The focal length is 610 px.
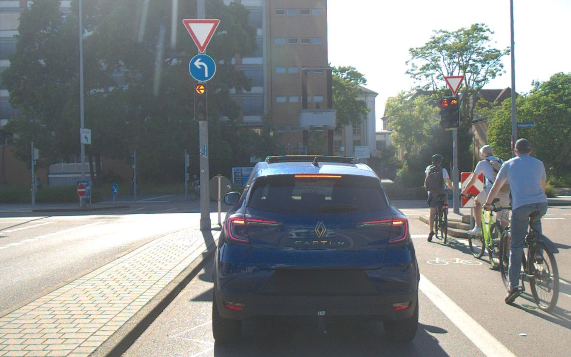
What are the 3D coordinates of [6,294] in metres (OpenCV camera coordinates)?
(-3.44, 1.37, 7.75)

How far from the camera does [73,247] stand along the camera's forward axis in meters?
12.5

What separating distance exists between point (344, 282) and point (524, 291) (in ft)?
11.1

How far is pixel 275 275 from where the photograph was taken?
4.84 m

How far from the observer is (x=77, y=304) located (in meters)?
6.41

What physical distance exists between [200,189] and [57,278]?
35.4m

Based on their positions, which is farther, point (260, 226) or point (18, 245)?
point (18, 245)

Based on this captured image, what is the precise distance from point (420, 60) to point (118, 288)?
65291 millimetres

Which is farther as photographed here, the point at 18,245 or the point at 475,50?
the point at 475,50

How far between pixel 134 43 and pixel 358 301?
48.5m

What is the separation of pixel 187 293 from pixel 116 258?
2633mm

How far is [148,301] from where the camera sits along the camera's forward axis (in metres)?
6.64

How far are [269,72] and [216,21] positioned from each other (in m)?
66.2

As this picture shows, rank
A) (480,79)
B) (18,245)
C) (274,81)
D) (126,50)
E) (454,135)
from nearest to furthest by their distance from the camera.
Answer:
(18,245) → (454,135) → (126,50) → (480,79) → (274,81)

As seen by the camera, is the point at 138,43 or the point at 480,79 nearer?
the point at 138,43

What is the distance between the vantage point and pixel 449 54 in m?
65.9

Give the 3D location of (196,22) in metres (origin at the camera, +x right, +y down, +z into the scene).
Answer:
(-2.01, -3.35, 13.79)

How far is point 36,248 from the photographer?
1256cm

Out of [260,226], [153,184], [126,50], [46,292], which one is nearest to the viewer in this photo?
[260,226]

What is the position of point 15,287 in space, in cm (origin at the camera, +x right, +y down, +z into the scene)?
(-353, 135, 820)

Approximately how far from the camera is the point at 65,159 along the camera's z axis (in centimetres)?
5866

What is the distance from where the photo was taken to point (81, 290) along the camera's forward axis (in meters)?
7.03

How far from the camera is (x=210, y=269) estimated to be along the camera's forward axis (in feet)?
29.8
